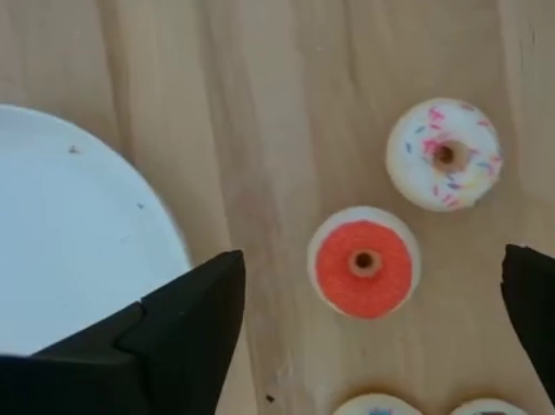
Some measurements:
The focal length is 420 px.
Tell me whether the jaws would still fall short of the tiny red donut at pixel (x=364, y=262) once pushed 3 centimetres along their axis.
Yes.
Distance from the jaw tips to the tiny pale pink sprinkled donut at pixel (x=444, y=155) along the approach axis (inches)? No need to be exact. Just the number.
3
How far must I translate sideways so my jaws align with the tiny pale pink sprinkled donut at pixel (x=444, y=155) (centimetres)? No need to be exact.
right: 4
